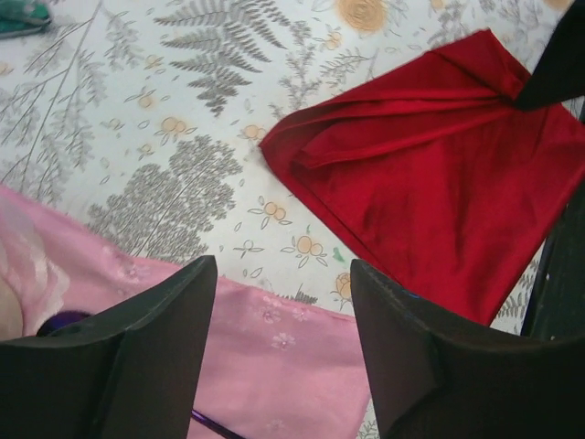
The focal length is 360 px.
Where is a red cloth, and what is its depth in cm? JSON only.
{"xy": [443, 183], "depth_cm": 29.5}
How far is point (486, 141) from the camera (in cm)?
31.1
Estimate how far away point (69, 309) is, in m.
0.222
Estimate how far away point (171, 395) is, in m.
0.097
